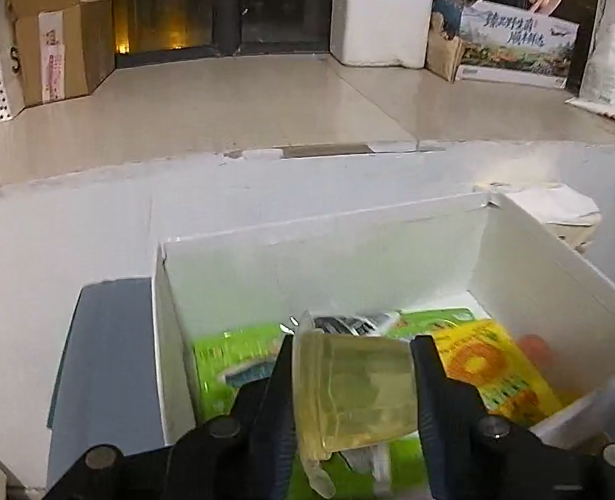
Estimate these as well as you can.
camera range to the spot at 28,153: 400 millimetres
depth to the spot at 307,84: 595 millimetres
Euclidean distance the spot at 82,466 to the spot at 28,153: 460 millimetres
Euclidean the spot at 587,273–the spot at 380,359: 228 millimetres
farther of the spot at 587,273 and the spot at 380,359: The spot at 587,273
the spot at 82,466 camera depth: 68 millimetres
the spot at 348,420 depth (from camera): 105 millimetres
